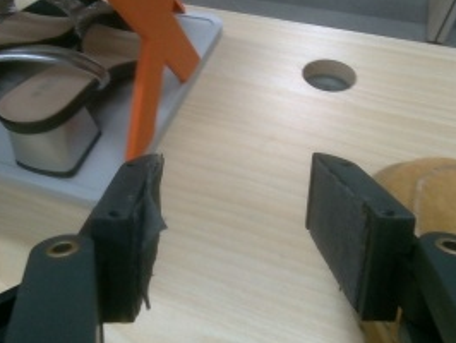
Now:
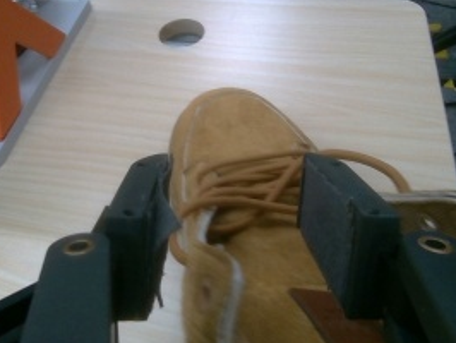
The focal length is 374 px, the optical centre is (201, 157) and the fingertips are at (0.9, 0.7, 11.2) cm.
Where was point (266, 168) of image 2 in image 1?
out of view
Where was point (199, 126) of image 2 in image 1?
[430, 207]
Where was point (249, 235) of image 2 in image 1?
out of view
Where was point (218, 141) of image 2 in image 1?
out of view
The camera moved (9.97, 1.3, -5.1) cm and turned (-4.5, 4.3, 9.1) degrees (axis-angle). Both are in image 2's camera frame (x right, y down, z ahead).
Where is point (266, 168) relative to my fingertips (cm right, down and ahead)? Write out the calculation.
Match in image 1: out of view, so can't triangulate
Depth by eye ~ 18.9 cm
Right of the camera = (x - centre x) * depth / focal length = (266 - 201) * 18.9 / 374 = 3.3 cm
Down from the camera = (y - centre y) * depth / focal length = (168 - 157) * 18.9 / 374 = 0.6 cm
From the fingertips = (right, down, depth) - fingertips = (3.3, 0.6, 18.9) - (0.9, 0.7, 11.2) = (2.4, -0.1, 7.7) cm
Would the fingertips close on that exact spot? no
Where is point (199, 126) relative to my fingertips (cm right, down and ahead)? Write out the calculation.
Match in image 1: (430, 207)
Lens distortion: small
Without the rotation = (430, 207) rotated by (4.5, -4.3, -9.1) degrees = (395, 143)
Parallax in x = 395 - 199 = 196 px
Pixels from centre = 395 - 201 = 194 px
Depth = (focal length * move right - pixels from centre * move ahead) / parallax = (374 * 9.97 - 194 * (-5.1)) / 196 = (3728.78 - (-989.4)) / 196 = 4718.18 / 196 = 24.1 cm
Right of the camera = (x - centre x) * depth / focal length = (199 - 201) * 24.1 / 374 = -0.1 cm
Down from the camera = (y - centre y) * depth / focal length = (126 - 157) * 24.1 / 374 = -2.0 cm
From the fingertips = (right, down, depth) - fingertips = (-0.1, -2.0, 24.1) - (0.9, 0.7, 11.2) = (-1.0, -2.7, 12.9) cm
Would the fingertips close on that exact spot? no
